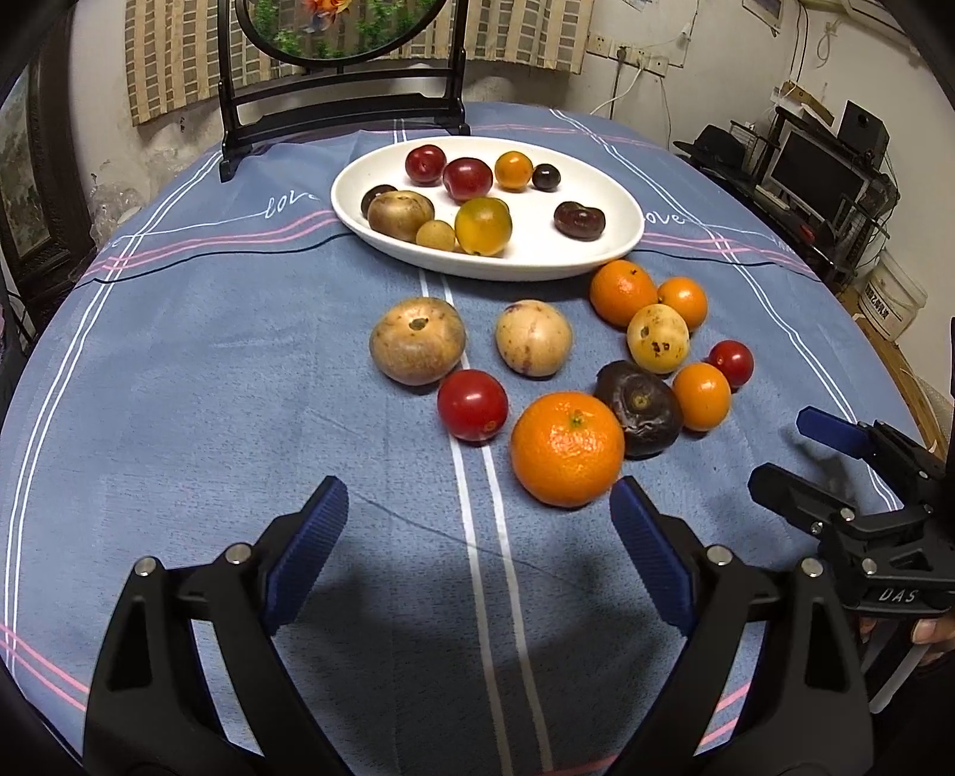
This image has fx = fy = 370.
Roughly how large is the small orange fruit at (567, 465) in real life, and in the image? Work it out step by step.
True size ≈ 4.4 cm
Opposite edges: (567, 391), (567, 507)
Size in the image = 507 − 391 = 116 px
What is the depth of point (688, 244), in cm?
29.9
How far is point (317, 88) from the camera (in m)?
0.77
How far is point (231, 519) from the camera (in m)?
0.12
